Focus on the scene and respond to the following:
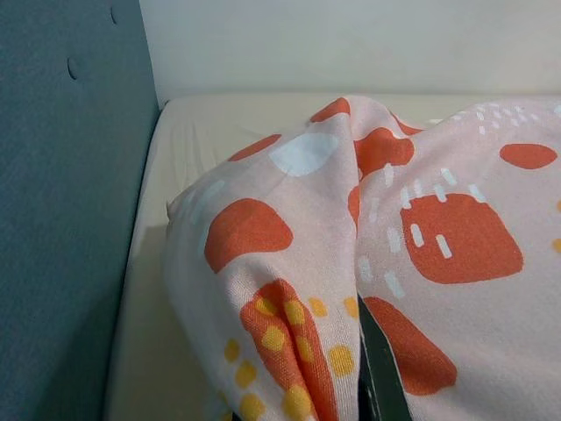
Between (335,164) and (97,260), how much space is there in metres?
0.392

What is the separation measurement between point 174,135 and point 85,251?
1.304 feet

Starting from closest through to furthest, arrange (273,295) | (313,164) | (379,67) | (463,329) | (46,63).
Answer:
(273,295) → (463,329) → (313,164) → (46,63) → (379,67)

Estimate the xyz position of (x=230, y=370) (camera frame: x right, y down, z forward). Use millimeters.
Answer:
(-11, 31, 70)

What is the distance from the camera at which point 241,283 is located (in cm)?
7.7

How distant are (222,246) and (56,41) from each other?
373 millimetres

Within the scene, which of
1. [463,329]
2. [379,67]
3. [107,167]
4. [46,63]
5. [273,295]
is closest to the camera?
[273,295]

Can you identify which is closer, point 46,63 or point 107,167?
point 46,63

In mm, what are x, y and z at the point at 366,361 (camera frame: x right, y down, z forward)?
(16, 30, 70)

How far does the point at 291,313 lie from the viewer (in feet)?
0.226

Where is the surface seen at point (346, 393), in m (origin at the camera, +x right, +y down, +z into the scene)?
(0.011, 0.033, 0.064)

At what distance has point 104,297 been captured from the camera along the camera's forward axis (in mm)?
436

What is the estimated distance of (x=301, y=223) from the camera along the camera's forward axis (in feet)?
0.322

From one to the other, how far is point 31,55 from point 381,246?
13.30 inches

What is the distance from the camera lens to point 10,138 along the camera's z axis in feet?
0.862

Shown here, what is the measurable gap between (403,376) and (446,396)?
0.011m

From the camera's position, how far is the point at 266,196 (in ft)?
0.361

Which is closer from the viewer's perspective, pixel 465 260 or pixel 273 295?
pixel 273 295

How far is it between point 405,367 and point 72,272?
35.9 centimetres

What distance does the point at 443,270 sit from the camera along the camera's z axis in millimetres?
107

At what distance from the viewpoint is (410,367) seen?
0.088 metres

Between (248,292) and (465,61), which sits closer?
(248,292)

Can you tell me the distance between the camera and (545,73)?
96.5 cm
